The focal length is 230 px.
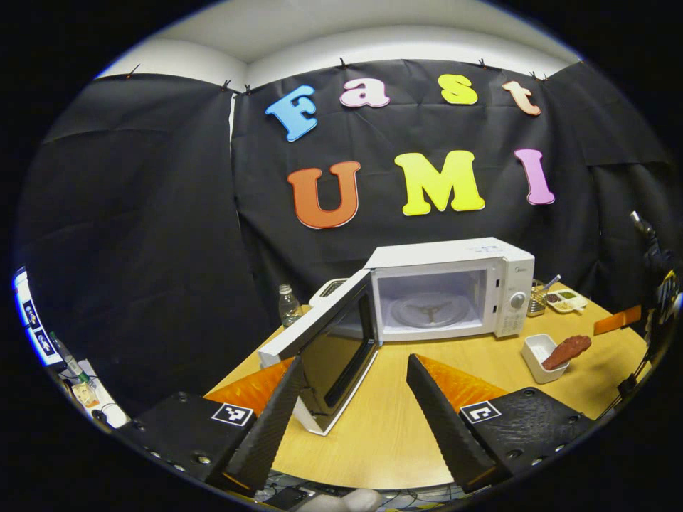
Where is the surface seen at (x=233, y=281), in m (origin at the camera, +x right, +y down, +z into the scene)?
(-0.436, 0.116, 0.834)

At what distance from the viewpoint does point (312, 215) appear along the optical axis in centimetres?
88.7

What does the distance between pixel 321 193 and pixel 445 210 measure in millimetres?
494

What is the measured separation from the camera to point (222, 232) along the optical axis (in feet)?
2.634

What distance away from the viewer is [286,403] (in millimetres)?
96

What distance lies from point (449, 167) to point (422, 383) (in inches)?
36.03

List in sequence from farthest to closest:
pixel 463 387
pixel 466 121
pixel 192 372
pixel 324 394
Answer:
pixel 466 121
pixel 192 372
pixel 324 394
pixel 463 387

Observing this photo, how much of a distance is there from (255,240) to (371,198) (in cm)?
51.6

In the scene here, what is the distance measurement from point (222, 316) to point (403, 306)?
67.9cm

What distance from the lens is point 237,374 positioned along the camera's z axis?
1.476 ft

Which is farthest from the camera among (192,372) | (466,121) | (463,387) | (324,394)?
(466,121)

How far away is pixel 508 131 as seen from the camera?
0.652 metres

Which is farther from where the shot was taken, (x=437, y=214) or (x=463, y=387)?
(x=437, y=214)

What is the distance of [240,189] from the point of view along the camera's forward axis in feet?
2.811

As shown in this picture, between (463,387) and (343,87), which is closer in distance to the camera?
(463,387)

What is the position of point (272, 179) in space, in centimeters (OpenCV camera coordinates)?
(-29.3, -36.3, 87.9)

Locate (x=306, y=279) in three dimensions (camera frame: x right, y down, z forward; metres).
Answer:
(-0.142, 0.111, 0.922)

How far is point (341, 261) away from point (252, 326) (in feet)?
1.648

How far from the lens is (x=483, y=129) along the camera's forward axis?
69.8 centimetres

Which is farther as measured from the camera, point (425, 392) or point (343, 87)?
point (343, 87)

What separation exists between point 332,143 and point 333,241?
47.0 centimetres

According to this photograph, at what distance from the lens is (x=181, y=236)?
0.669 metres

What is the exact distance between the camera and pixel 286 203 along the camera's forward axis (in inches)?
35.06
